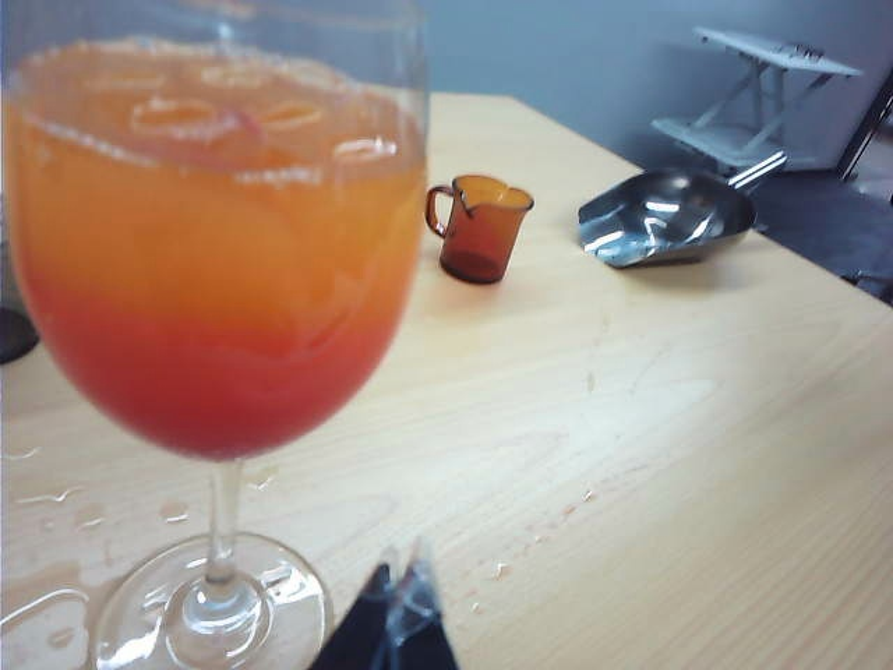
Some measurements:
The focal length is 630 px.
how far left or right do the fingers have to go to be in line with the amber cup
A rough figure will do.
19 mm to the right
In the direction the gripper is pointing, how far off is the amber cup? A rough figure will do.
344 mm
